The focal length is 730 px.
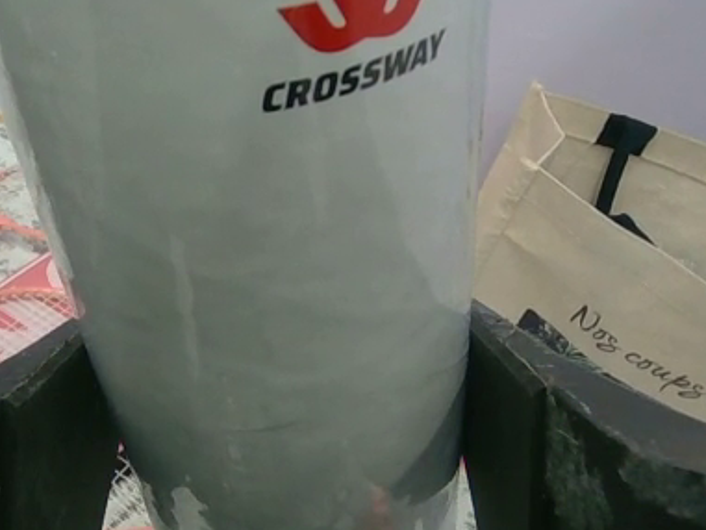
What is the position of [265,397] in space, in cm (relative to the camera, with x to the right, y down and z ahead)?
(-1.2, 1.8, 10.1)

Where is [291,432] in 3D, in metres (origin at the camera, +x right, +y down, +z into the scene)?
(-0.009, 0.024, 0.105)

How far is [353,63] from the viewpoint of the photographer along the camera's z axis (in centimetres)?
7.8

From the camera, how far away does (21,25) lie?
74mm

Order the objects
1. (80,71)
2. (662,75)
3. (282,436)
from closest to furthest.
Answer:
(80,71) < (282,436) < (662,75)

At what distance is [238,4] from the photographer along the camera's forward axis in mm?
71

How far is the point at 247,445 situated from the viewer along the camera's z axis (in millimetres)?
106

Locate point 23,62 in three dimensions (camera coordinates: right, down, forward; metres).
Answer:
(-0.037, -0.023, 0.077)

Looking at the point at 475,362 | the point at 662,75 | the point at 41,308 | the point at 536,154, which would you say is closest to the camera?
the point at 475,362

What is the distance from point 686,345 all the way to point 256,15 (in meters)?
0.44

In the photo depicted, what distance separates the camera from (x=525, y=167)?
45.7 centimetres

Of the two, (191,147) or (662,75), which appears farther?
(662,75)

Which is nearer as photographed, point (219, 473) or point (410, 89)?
point (410, 89)

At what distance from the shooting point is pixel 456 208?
0.10m

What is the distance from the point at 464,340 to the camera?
0.402 feet

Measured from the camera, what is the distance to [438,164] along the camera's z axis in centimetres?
9.4

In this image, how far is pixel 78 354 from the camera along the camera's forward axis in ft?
0.39

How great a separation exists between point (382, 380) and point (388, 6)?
0.172 ft

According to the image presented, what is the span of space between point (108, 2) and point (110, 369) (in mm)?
58

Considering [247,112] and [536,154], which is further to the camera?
[536,154]

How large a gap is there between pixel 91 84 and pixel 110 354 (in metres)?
0.04

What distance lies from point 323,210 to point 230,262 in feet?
0.04

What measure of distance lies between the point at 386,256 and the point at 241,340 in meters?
0.02
